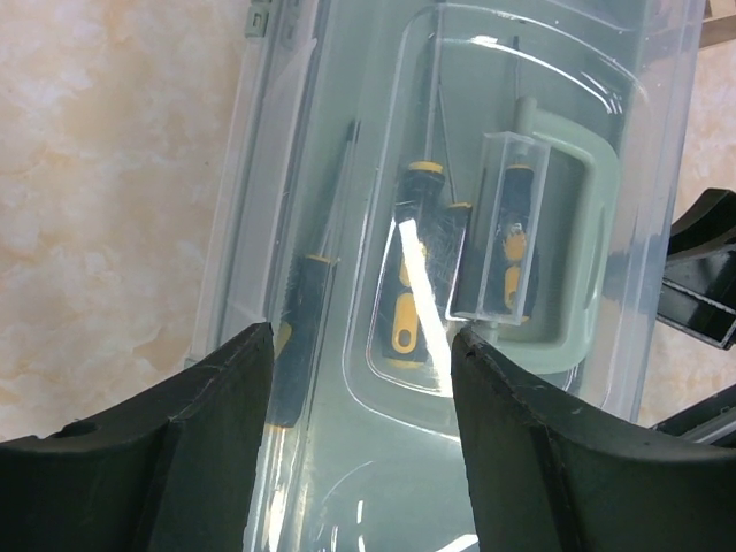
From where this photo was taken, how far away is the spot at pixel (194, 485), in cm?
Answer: Depth: 8.1 cm.
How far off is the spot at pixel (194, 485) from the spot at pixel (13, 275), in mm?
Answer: ~337 mm
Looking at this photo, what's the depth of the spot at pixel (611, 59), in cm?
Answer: Somewhere near 24.3 cm.
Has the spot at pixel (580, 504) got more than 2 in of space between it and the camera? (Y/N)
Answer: Y
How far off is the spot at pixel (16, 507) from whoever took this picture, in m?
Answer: 0.044 m.
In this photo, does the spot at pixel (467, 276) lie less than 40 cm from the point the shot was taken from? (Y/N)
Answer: Y
